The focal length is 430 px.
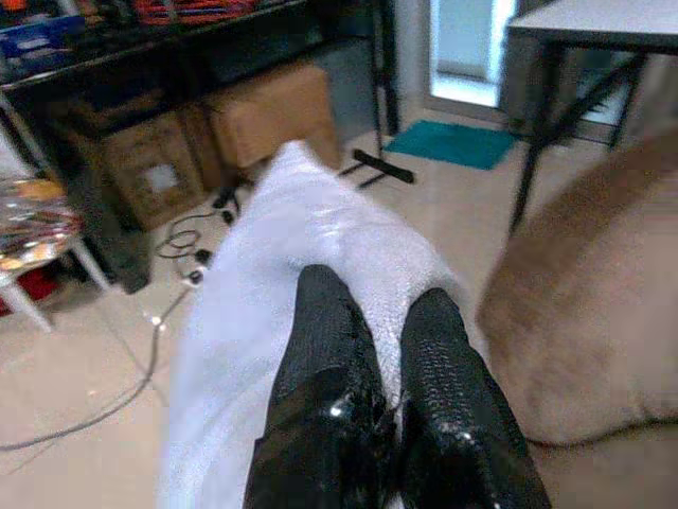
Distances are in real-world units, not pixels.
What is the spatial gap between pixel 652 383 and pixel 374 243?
1.701 feet

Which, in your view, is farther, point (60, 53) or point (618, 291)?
point (60, 53)

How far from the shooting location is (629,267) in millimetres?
412

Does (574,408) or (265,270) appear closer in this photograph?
(265,270)

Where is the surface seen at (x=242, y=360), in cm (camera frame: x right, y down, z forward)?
(-2.6, 2.8, 11.4)

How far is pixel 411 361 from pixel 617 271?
0.433m

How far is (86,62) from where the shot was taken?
3.437 ft

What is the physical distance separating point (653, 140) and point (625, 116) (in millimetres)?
883

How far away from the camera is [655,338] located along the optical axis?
0.433 meters

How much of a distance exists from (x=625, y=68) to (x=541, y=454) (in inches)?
28.86

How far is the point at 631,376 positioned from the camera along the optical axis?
452 millimetres

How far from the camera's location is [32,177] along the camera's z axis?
4.404 feet

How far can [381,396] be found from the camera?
62 mm

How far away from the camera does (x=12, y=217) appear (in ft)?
3.601

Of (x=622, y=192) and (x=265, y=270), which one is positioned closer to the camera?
(x=265, y=270)

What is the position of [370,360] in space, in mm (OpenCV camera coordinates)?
(4, 16, 63)

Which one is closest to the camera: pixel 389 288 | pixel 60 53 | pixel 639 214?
pixel 389 288

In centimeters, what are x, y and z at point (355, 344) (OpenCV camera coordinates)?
(0.2, 1.4, 6.4)

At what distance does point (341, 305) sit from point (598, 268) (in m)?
0.423

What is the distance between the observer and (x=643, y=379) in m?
0.456

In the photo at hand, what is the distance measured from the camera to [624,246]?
1.349 ft

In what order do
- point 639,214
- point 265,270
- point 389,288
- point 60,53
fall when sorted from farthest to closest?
point 60,53, point 639,214, point 265,270, point 389,288
